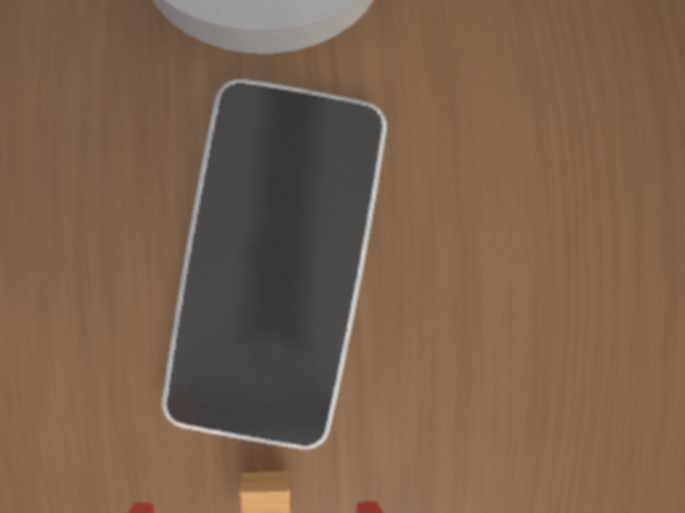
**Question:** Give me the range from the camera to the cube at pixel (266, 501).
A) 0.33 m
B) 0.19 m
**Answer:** B) 0.19 m

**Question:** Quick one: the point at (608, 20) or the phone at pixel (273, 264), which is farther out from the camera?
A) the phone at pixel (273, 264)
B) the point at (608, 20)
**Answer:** B) the point at (608, 20)

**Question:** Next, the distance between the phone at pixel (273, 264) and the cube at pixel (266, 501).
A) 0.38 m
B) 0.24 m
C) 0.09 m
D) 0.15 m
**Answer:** C) 0.09 m

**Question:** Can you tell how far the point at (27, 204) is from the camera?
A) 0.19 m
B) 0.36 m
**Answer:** A) 0.19 m

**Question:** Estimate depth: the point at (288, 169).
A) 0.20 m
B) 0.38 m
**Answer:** A) 0.20 m

